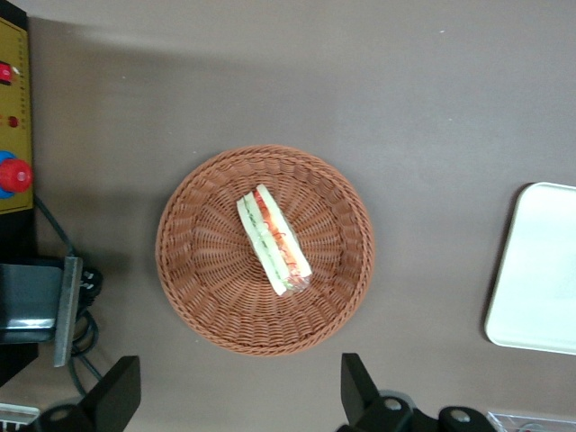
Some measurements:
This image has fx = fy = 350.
How much is the distance from point (43,83) to the basket near (207,287)?
about 36.2 centimetres
depth from camera for the basket near (207,287)
about 51.8 centimetres
Estimate depth: the sandwich near (272,238).
about 42.0 centimetres
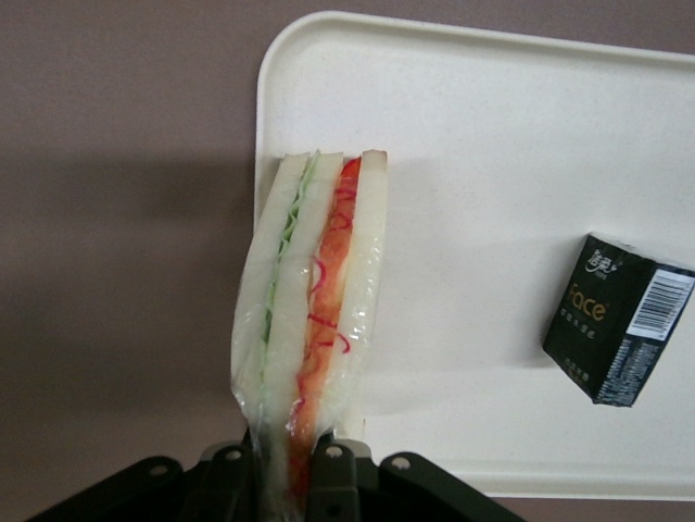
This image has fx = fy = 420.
How much is the distance from the cream tray near (489,132) to the small black box near (621,320)?
about 11.0 centimetres
depth from camera for the sandwich near (310,315)
about 12.7 centimetres
Estimate depth: the small black box near (621,320).
about 19.3 centimetres
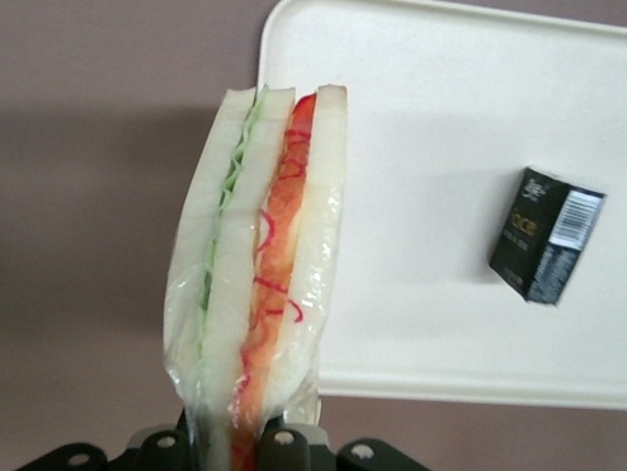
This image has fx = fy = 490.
How much is the distance from the tray near (427,102) to the sandwich near (255,292)?
about 22.1 centimetres
depth from camera for the tray near (427,102)
about 30.7 centimetres
Estimate depth: the sandwich near (255,292).
about 12.8 centimetres
